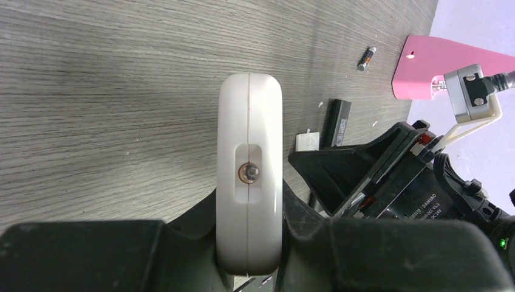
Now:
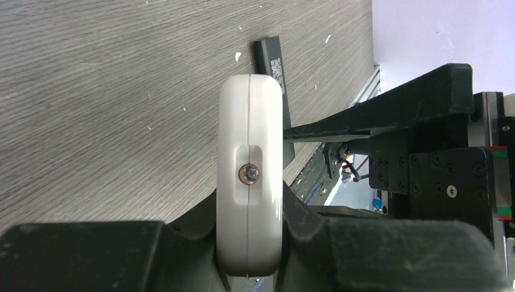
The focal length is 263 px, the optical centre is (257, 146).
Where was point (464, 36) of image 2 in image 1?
[481, 166]
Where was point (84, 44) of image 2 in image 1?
[250, 48]
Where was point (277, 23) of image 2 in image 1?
[350, 93]
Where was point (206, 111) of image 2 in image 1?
[288, 134]
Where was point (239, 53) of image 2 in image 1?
[322, 103]
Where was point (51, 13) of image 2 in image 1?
[245, 20]
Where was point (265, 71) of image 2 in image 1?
[334, 125]
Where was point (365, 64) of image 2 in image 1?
hidden
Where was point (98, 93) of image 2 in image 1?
hidden
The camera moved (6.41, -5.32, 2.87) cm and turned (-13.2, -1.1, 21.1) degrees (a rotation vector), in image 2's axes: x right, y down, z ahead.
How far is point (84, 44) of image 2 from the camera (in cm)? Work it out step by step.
Match in image 1: (250, 48)
Lens distortion: small
Without the rotation = (250, 48) rotated by (13.2, 1.1, -21.1) degrees = (203, -17)
Disparity in x = 203 − 84 = 119 px
Pixels from centre = 203 − 257 = -54 px
Depth = (focal length × move right − pixels from centre × move ahead) ÷ disparity = (263 × 6.41 − (-54) × 2.87) ÷ 119 = (1685.83 − (-154.98)) ÷ 119 = 1840.81 ÷ 119 = 15.5 cm
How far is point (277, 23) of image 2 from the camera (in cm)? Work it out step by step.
Match in image 1: (350, 93)
Lens distortion: small
Without the rotation = (350, 93) rotated by (13.2, 1.1, -21.1) degrees = (325, -9)
Disparity in x = 325 − 277 = 48 px
Pixels from centre = 325 − 257 = 68 px
Depth = (focal length × move right − pixels from centre × move ahead) ÷ disparity = (263 × 6.41 − 68 × 2.87) ÷ 48 = (1685.83 − 195.16) ÷ 48 = 1490.67 ÷ 48 = 31.1 cm
